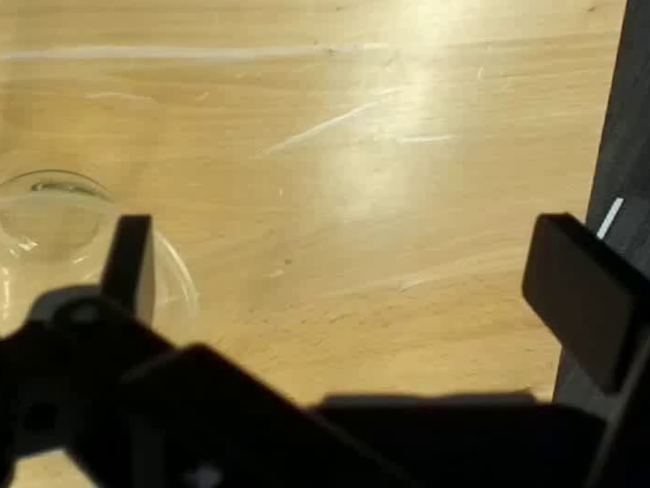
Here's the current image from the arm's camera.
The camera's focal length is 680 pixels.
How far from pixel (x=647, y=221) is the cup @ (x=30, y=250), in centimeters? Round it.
163cm.
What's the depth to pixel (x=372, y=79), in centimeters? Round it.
33cm.
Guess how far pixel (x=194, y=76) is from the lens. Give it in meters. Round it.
0.30m.
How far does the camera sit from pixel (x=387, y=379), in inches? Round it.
16in.
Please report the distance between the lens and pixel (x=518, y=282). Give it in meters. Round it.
0.41m.
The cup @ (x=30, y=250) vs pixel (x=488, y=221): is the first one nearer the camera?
Yes.
